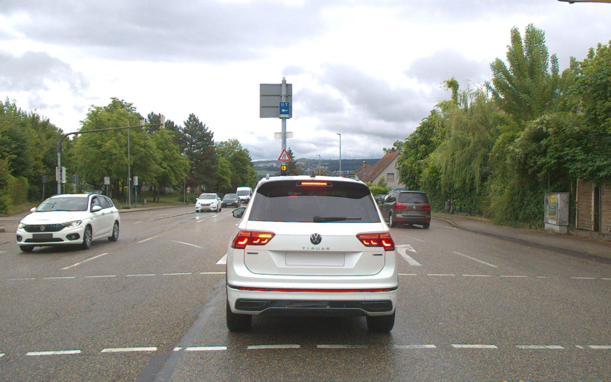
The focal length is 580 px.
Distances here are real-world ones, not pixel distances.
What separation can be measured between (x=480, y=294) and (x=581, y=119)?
14.5 m

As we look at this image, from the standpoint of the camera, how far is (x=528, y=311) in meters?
7.65

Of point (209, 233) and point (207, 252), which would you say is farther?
point (209, 233)

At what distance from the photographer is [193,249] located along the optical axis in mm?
15418

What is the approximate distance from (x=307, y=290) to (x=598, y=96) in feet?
55.1

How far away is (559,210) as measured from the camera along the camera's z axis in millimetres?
20640

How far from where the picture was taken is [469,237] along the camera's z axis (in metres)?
20.7

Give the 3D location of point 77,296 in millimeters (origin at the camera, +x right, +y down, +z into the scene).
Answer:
(-3416, 1509, 8739)

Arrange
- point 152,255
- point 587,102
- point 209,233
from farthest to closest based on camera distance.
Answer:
point 587,102
point 209,233
point 152,255

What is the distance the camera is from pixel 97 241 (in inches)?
653

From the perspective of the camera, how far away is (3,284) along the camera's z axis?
1002 cm

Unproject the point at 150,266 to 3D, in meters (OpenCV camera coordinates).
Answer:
(-3.18, 1.46, 11.94)

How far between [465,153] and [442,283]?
24.7m

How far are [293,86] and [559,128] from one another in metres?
18.5

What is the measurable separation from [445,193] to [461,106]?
8.30 metres

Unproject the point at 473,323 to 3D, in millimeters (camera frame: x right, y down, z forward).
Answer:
(1999, 1496, 6925)

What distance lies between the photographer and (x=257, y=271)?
5.60 metres

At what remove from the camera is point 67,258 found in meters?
13.8

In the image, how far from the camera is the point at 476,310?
7.71 m

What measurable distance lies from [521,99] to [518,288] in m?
16.7

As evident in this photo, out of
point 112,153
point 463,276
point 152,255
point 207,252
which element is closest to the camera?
point 463,276

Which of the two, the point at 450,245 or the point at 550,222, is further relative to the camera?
the point at 550,222

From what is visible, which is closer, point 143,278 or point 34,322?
point 34,322
